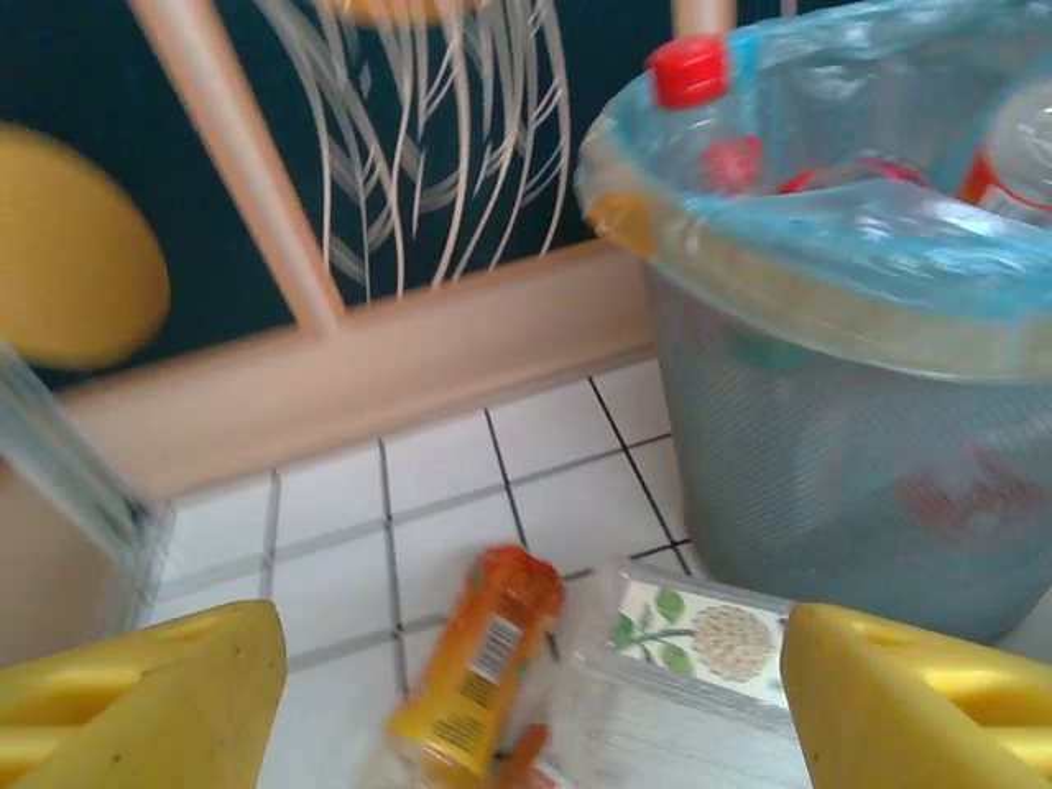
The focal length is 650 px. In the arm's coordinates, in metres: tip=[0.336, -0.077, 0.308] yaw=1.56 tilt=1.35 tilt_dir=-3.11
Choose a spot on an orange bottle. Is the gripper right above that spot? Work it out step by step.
Orange bottle: pixel (480, 659)
Spot straight below the gripper: below the image
Gap right in the image ≈ -0.072 m
Gap up in the image ≈ 0.134 m
Image right, in the arm's axes = (cos(yaw), sin(yaw)) = (cos(1.56), sin(1.56)) = (0.011, 1.000)
Image up, in the arm's axes = (-sin(yaw), cos(yaw)) = (-1.000, 0.011)
Move = gap right × image right + gap up × image up = -0.072 × (0.011, 1.000) + 0.134 × (-1.000, 0.011) = (-0.135, -0.071) m
New position = tip + move = (0.336, -0.077) + (-0.135, -0.071) = (0.201, -0.148) m
Distance to move = √((-0.135)² + (-0.071)²) = 0.153 m
Lined up (within 0.02 m)? 0.153 ≥ 0.02, so no
